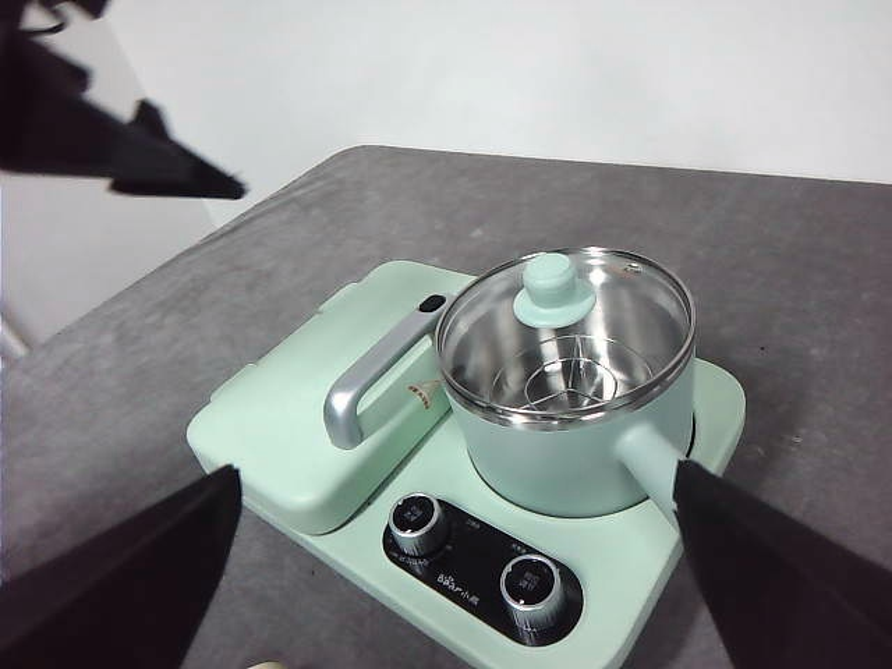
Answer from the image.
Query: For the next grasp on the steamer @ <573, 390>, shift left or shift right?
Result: Right
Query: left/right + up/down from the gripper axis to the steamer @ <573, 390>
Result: Right by 7.3cm; down by 10.6cm
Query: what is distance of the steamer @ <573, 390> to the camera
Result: About 39.7cm
